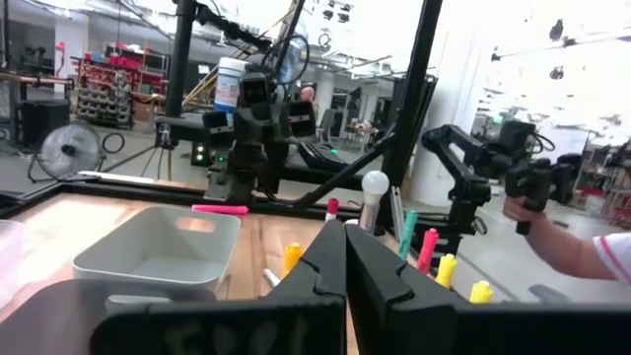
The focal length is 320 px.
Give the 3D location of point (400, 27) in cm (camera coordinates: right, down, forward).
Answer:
(104.2, -194.0, 401.7)

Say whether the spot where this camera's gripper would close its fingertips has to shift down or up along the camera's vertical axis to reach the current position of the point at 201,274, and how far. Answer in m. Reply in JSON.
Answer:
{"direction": "down", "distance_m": 0.111}

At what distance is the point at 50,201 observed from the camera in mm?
577

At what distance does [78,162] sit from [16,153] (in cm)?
90.1

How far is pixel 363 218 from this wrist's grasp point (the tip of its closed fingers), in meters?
0.592

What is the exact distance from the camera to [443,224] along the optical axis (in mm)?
848

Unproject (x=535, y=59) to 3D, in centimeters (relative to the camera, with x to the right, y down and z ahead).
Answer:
(256.8, -142.7, 373.1)

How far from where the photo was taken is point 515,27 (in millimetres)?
3725

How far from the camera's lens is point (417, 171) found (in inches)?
139.91

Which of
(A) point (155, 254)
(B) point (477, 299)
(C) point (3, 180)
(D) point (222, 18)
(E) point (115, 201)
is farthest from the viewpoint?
(C) point (3, 180)

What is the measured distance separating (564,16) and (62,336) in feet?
15.848

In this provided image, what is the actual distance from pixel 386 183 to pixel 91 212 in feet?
1.874

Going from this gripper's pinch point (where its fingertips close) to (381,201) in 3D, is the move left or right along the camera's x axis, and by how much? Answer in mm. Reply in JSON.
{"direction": "right", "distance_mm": 136}

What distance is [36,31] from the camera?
3.581 meters

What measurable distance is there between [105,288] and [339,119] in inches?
158.18

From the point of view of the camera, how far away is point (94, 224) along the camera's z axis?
1.748 feet

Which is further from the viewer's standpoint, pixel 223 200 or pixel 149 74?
pixel 149 74

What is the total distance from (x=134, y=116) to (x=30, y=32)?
4.379ft

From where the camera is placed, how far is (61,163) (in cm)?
253.0

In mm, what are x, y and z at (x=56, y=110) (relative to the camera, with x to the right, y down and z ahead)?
(-2631, -700, 3176)

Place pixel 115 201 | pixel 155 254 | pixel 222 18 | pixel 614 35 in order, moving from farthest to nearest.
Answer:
pixel 614 35
pixel 222 18
pixel 115 201
pixel 155 254

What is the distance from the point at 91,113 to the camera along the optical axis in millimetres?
3761

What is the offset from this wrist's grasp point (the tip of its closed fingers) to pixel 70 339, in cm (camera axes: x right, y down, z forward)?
(-21.3, 11.1, 14.9)

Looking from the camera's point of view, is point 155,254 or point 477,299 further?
point 155,254

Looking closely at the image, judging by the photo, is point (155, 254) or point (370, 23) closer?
point (155, 254)

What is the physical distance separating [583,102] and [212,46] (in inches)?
167.69

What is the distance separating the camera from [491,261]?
7.982ft
